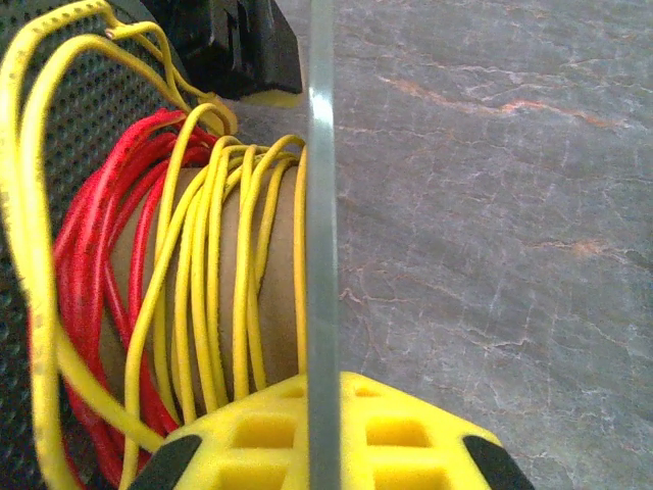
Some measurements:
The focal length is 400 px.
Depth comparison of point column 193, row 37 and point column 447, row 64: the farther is point column 447, row 64.
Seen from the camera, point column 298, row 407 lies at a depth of 7 cm.
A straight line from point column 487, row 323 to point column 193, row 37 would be 21 cm long.
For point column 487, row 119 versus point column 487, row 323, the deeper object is point column 487, row 119.
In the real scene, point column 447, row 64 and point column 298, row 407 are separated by 30 cm, point to point.
